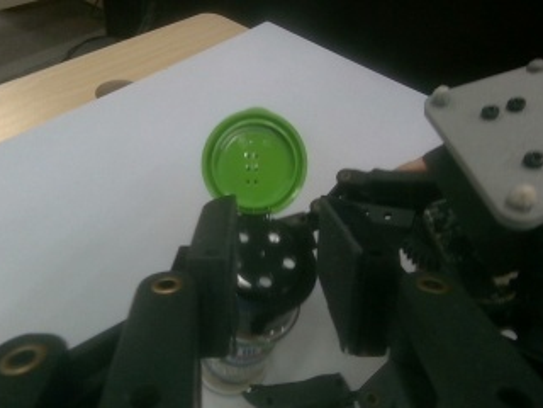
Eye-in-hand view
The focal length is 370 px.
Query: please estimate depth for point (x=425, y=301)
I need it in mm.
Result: 67 millimetres from the camera.
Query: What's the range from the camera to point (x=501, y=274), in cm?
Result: 12.3 centimetres from the camera.
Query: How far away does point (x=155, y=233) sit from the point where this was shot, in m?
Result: Around 0.252 metres.
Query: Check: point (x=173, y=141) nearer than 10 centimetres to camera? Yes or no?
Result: no
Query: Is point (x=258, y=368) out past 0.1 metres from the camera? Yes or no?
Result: yes
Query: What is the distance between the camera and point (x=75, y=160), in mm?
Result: Somewhere near 279 millimetres.
